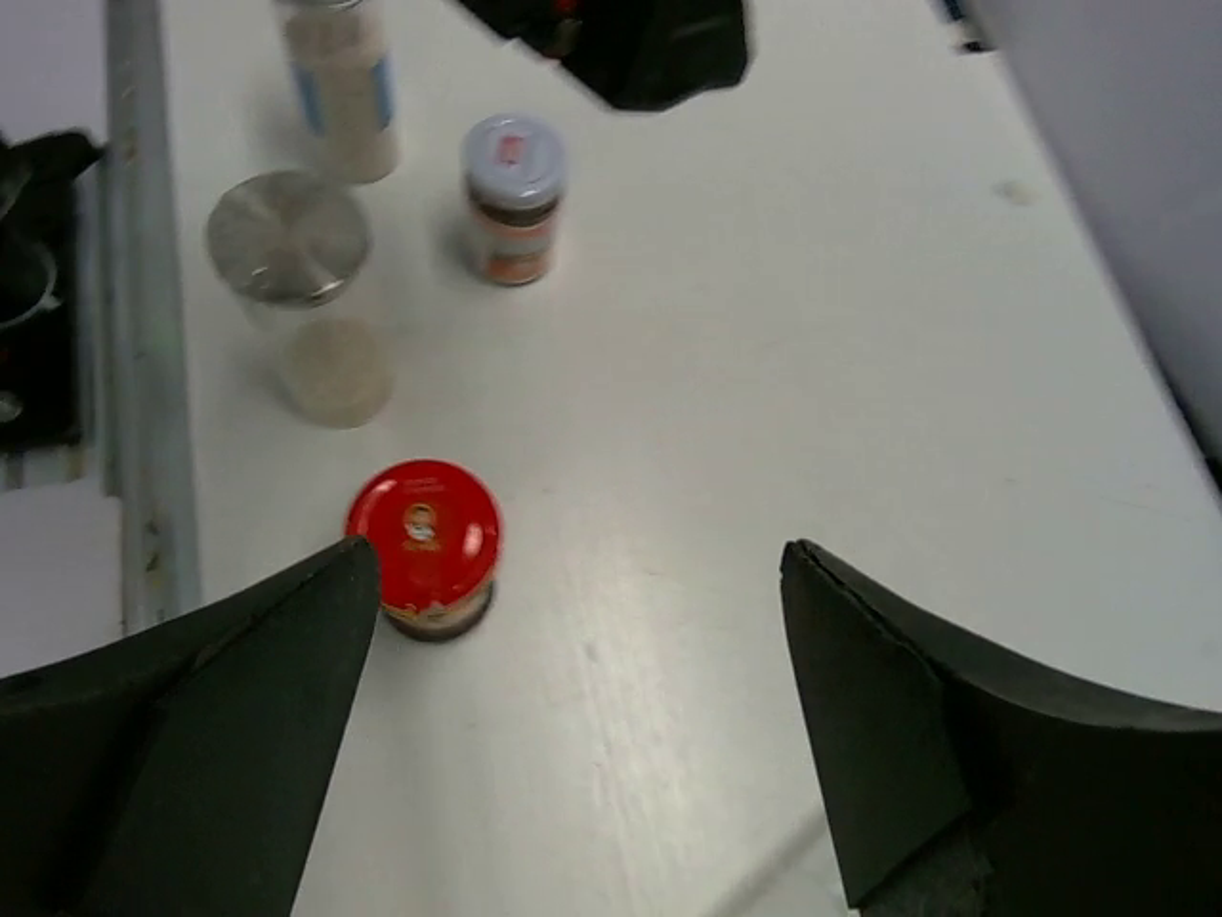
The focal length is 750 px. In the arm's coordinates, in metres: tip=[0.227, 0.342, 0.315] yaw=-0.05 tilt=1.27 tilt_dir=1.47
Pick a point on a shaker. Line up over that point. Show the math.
Shaker: pixel (287, 230)
Spot straight below the gripper: (505, 690)
Gap right in the image ≈ -0.115 m
Gap up in the image ≈ 0.180 m
Image right, in the arm's axes = (cos(yaw), sin(yaw)) = (cos(-0.05), sin(-0.05)) = (0.999, -0.050)
Image up, in the arm's axes = (-sin(yaw), cos(yaw)) = (0.050, 0.999)
Move = gap right × image right + gap up × image up = -0.115 × (0.999, -0.050) + 0.180 × (0.050, 0.999) = (-0.106, 0.186) m
New position = tip + move = (0.227, 0.342) + (-0.106, 0.186) = (0.121, 0.528) m
Length of the move = √((-0.106)² + 0.186²) = 0.214 m
Lined up before the move (within 0.02 m)? 0.214 ≥ 0.02, so no
